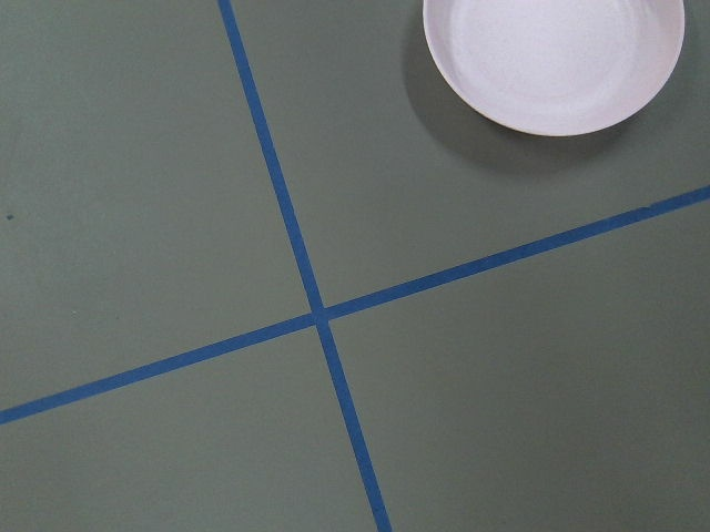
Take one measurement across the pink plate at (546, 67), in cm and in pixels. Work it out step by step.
Real span ~ 17.7 cm
Opposite edges: (438, 68), (672, 68)
Apparent span = 672 - 438 = 234 px
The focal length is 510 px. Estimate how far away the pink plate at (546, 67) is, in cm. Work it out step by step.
Depth = focal length * real span / apparent span = 510 * 17.7 / 234 = 38.6 cm
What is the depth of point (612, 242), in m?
0.402
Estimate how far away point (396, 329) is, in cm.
40.1
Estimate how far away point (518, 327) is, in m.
0.398
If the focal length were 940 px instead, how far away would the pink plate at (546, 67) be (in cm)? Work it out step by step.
Depth = focal length * real span / apparent span = 940 * 17.7 / 234 = 71.1 cm
